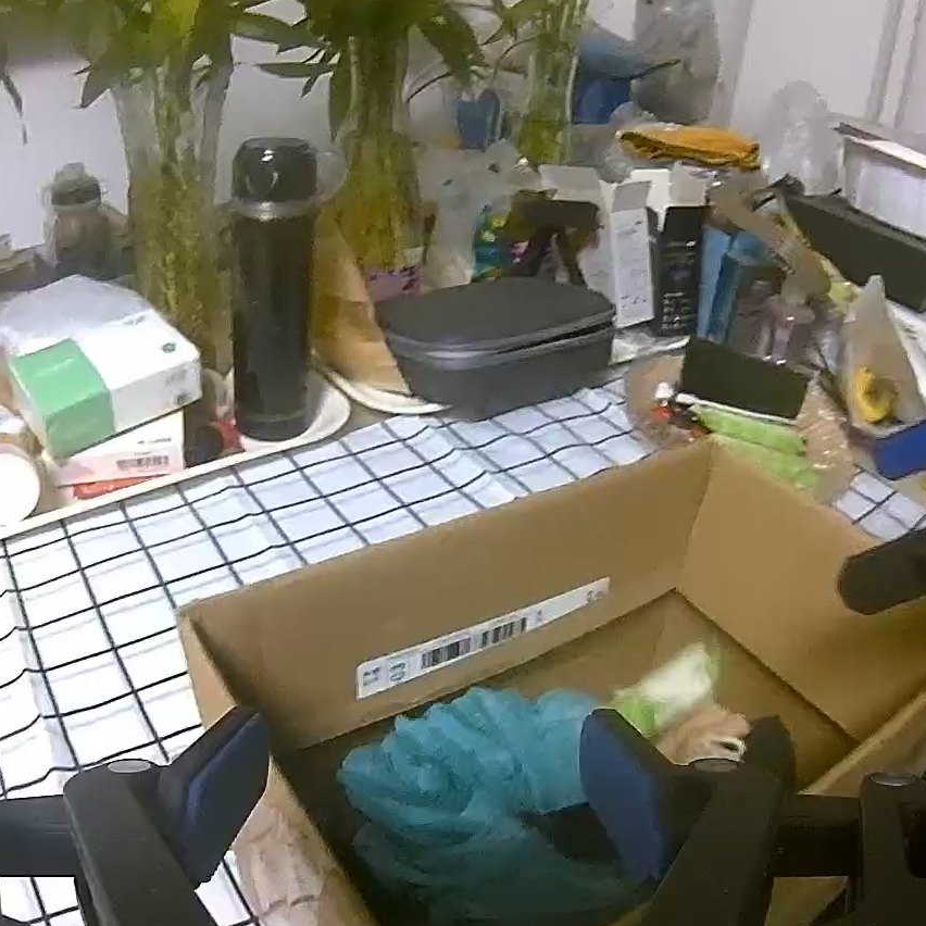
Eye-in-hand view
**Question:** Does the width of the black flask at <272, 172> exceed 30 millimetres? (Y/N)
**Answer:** Y

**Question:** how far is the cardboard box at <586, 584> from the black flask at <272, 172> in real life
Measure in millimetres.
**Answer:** 374 millimetres

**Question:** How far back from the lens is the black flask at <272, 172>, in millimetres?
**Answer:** 524 millimetres

